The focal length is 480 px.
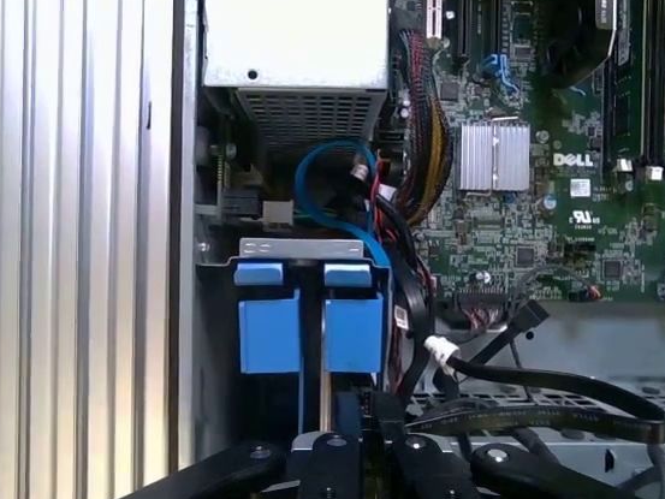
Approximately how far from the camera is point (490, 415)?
17.5cm

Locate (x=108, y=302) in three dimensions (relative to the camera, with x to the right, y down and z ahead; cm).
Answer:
(-15.2, 3.6, 31.8)

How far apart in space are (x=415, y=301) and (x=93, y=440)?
251 millimetres

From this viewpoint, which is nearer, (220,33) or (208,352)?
(220,33)

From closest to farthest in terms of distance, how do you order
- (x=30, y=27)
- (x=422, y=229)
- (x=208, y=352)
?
(x=208, y=352) < (x=422, y=229) < (x=30, y=27)

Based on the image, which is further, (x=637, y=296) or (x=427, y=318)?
(x=637, y=296)

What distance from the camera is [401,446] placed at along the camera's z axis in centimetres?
11.5

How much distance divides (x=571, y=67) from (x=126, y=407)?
0.343 meters

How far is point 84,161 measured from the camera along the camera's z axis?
1.051 ft

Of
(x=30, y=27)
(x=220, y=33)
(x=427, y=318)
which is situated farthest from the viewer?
(x=30, y=27)

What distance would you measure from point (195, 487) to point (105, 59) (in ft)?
1.039

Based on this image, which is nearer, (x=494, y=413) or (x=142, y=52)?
(x=494, y=413)

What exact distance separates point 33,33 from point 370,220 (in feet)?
0.903

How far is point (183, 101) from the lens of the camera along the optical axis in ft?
0.511

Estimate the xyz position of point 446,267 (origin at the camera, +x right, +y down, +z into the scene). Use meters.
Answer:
(0.073, 0.012, 0.306)

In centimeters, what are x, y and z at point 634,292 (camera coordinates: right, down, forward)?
(19.9, 2.9, 31.1)

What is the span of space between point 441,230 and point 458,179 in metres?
0.033

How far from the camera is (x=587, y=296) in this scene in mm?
297

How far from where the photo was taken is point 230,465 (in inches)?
4.00

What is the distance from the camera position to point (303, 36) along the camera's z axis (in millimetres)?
161

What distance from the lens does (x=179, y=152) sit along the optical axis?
6.14 inches

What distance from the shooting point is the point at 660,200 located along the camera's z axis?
31.1cm

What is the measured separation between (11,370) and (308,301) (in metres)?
0.258
